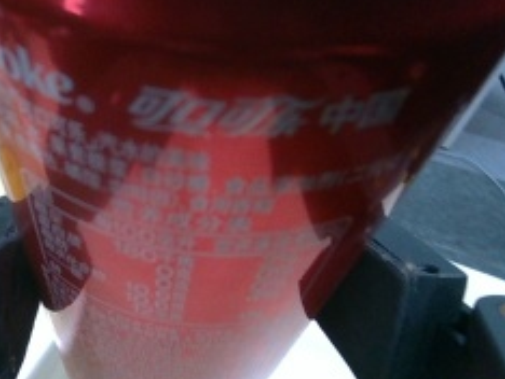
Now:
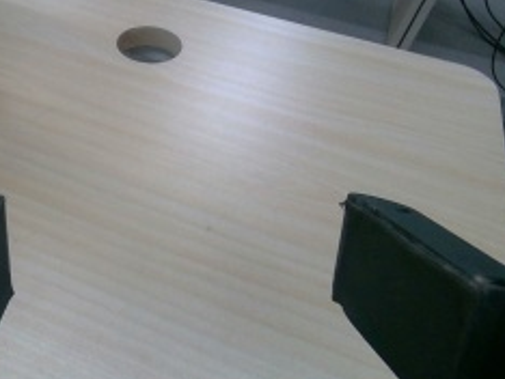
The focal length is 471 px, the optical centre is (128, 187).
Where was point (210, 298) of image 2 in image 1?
out of view
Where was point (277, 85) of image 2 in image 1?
hidden
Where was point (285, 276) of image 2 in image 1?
out of view
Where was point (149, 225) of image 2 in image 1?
out of view
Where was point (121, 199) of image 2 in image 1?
out of view
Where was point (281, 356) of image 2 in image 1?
out of view
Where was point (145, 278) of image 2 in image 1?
out of view
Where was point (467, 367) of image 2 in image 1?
on the gripper
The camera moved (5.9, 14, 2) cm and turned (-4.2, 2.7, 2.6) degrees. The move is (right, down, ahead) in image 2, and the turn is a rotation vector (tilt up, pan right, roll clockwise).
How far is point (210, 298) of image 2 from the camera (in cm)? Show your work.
Same point in image 1: out of view, so can't triangulate
Depth ≈ 22.6 cm
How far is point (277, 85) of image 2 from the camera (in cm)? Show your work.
Same point in image 1: hidden, so can't triangulate
Depth ≈ 33.3 cm
